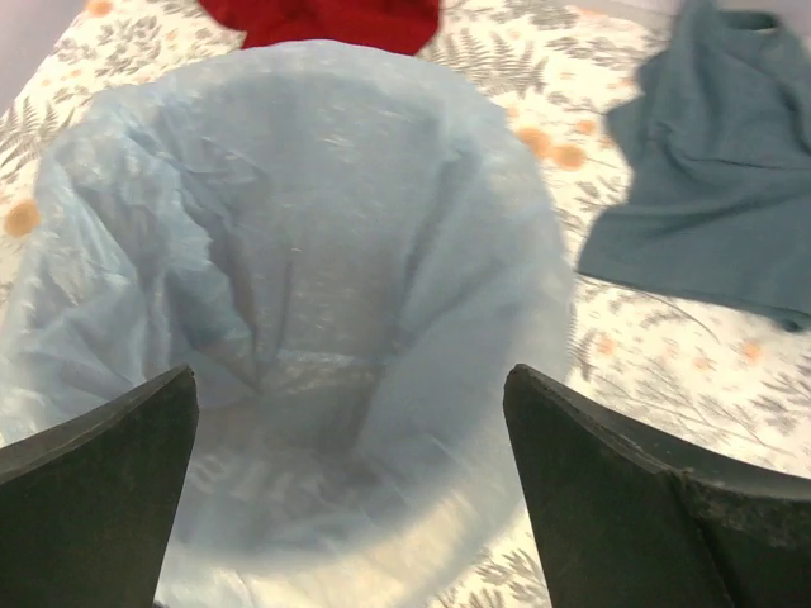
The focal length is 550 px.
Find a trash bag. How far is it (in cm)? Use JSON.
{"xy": [297, 237], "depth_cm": 39.5}
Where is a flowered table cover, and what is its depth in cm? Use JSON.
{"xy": [771, 395], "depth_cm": 44.7}
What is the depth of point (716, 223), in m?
0.466
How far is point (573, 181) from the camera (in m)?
0.530
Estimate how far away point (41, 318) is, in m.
0.263
